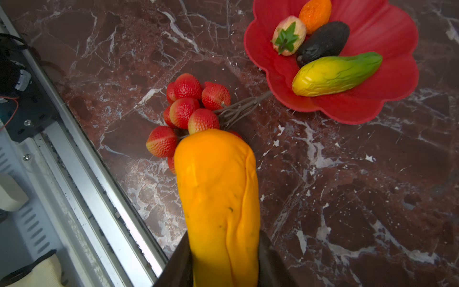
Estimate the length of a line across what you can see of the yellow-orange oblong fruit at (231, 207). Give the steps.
Real span ≈ 3.3 cm
Edges: (184, 212), (259, 205)
Span in pixels = √((259 - 184)² + (212 - 205)²) = 75 px
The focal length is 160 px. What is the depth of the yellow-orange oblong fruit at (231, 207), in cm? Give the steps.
Depth = focal length × real span / span in pixels = 160 × 3.3 / 75 = 7.0 cm
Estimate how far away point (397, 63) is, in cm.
24.0
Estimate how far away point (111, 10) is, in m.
0.32
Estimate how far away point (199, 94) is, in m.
0.22
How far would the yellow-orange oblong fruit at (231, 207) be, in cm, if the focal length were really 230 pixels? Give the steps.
Depth = focal length × real span / span in pixels = 230 × 3.3 / 75 = 10.1 cm
